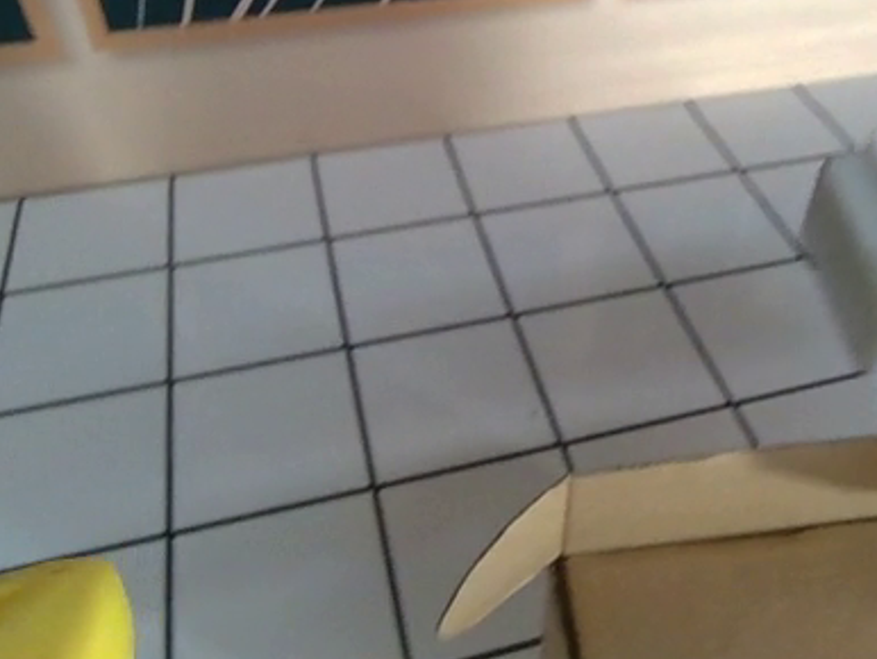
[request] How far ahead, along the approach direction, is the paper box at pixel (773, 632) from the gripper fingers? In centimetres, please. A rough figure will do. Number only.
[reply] 11
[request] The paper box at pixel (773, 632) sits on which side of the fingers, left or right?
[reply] right
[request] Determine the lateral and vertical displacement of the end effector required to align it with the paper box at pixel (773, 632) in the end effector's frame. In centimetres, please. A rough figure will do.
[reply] right 6, then down 13
